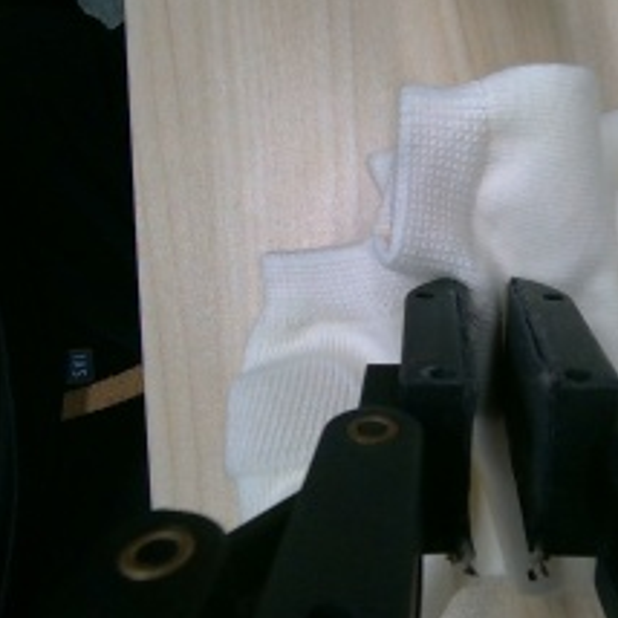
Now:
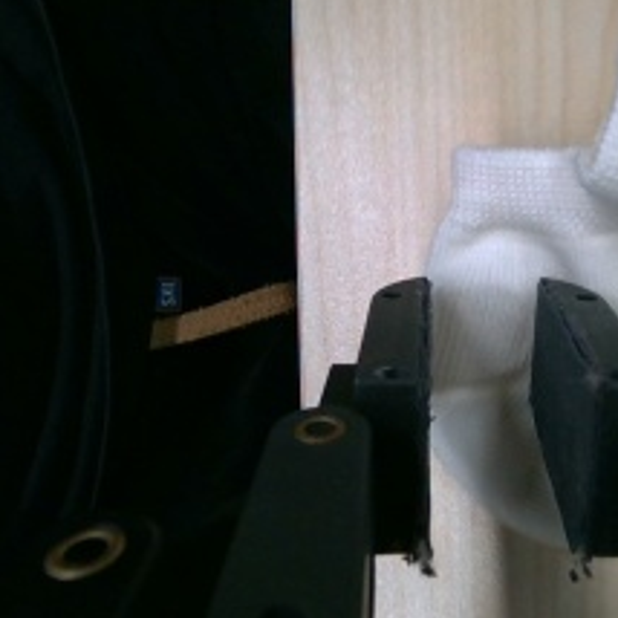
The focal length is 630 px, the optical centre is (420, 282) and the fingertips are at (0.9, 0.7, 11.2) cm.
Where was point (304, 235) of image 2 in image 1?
[147, 333]
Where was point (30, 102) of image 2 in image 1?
out of view
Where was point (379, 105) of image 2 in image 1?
[206, 214]
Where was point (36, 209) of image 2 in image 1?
out of view
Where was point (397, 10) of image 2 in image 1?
[219, 130]
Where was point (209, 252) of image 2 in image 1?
[114, 324]
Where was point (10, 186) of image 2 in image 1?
out of view
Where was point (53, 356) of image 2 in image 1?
out of view
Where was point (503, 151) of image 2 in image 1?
[307, 253]
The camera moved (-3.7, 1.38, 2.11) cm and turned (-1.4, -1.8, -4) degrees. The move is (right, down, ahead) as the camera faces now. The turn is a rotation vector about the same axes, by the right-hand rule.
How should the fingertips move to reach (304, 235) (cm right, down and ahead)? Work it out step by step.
Same point in image 1: (147, 333)
Lens distortion: small
With the camera's turn undone = (147, 333) rotated by (1.4, 1.8, 4) degrees = (168, 299)
Parallax in x = 168 − 304 = -136 px
Pixels from centre = 168 − 420 = -252 px
Depth = (focal length × move right − pixels from centre × move ahead) ÷ parallax = (630 × (-3.7) − (-252) × 2.11) ÷ (-136) = (-2331 − (-531.72)) ÷ (-136) = -1799.28 ÷ (-136) = 13.2 cm
Right of the camera = (x − centre x) × depth ÷ focal length = (304 − 420) × 13.2 ÷ 630 = -2.4 cm
Down from the camera = (y − centre y) × depth ÷ focal length = (235 − 282) × 13.2 ÷ 630 = -1.0 cm
Offset = (right, down, depth) − fingertips = (-2.4, -1.0, 13.2) − (0.9, 0.7, 11.2) = (-3.3, -1.7, 2.0) cm
Would closing now pinch that exact spot? no
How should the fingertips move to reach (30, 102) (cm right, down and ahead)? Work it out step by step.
Same point in image 1: out of view, so can't triangulate
Depth ≈ 22.2 cm
Right of the camera ≈ -13.9 cm
Down from the camera ≈ -6.4 cm
Offset = (right, down, depth) − fingertips = (-13.9, -6.4, 22.2) − (0.9, 0.7, 11.2) = (-14.8, -7.1, 11.0) cm
Would closing now pinch that exact spot? no
